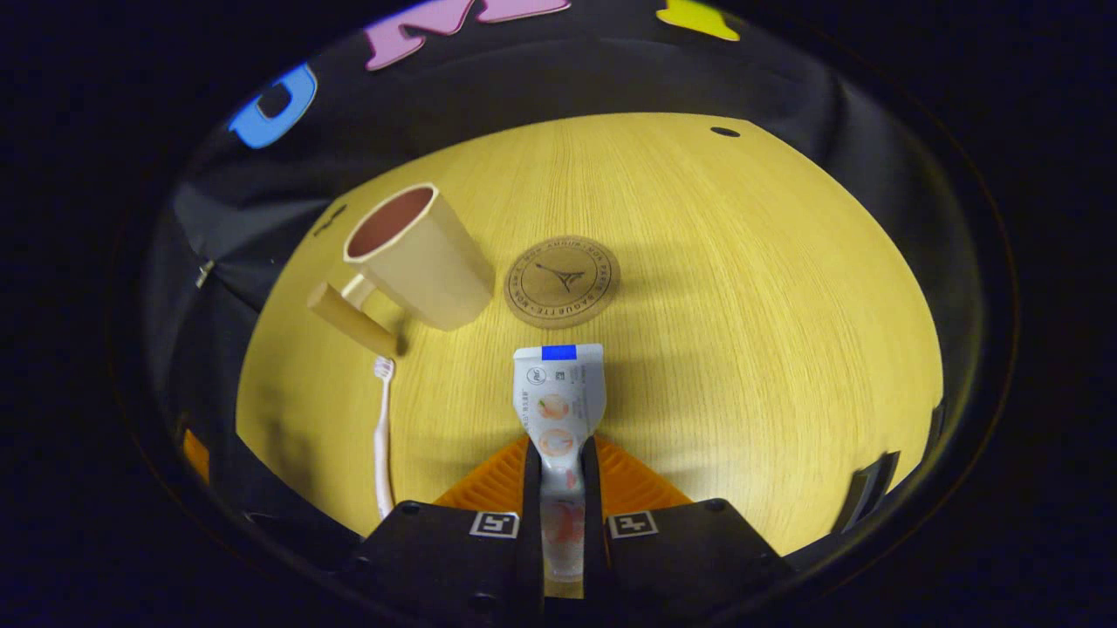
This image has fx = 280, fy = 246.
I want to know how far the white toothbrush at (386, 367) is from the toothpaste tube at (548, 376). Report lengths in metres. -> 0.178 m
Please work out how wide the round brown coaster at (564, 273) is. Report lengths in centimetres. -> 9.6 cm
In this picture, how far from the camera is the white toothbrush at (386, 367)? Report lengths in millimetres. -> 218 mm
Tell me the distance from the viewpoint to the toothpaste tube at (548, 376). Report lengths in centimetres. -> 12.9 cm
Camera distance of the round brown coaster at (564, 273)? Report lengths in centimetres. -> 22.6 cm
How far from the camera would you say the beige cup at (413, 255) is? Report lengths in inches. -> 6.1 in
